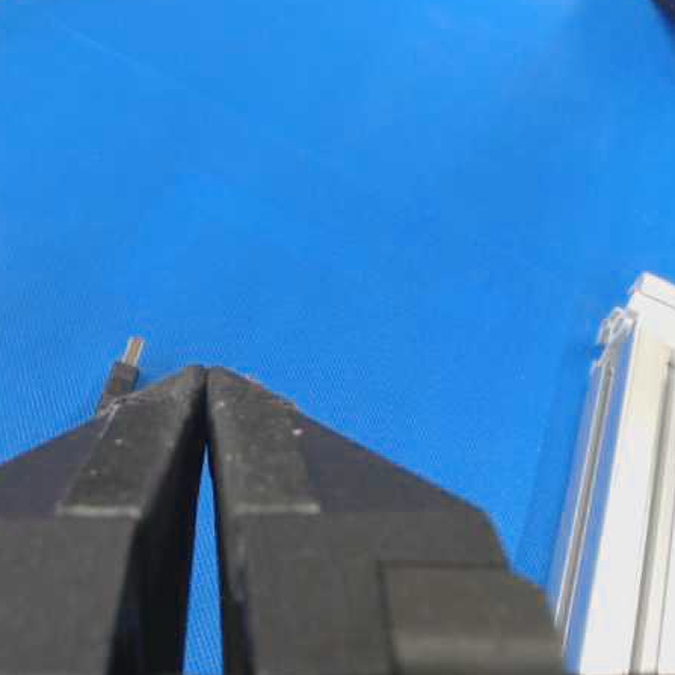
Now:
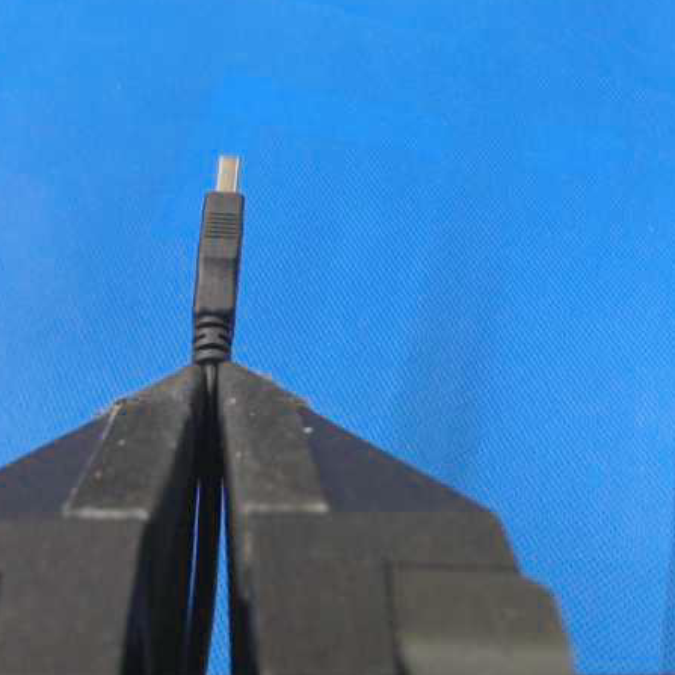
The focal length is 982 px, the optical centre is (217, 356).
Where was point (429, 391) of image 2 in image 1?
hidden
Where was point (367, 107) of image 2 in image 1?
[304, 231]
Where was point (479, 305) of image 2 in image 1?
[368, 409]
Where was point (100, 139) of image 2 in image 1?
[69, 198]
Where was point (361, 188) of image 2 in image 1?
[287, 292]
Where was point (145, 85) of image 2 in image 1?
[118, 165]
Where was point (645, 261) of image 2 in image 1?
[511, 407]
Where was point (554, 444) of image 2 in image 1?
hidden
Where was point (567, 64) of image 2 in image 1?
[474, 239]
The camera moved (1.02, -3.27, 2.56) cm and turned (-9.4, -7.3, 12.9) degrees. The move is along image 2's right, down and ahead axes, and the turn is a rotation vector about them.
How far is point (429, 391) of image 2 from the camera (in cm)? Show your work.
Match in image 1: hidden, so can't triangulate
Depth ≈ 24.6 cm
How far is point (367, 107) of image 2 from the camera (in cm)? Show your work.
Match in image 1: (304, 231)
Lens distortion: small
Without the rotation = (304, 231) rotated by (9.4, 7.3, -12.9) degrees = (386, 27)
Parallax in y = 27 − 107 = -80 px
Pixels from centre = 27 − 356 = -329 px
Depth = (focal length × move down − pixels from centre × move ahead) / parallax = (982 × (-3.27) − (-329) × 2.56) / (-80) = (-3211.14 − (-842.24)) / (-80) = -2368.9 / (-80) = 29.6 cm
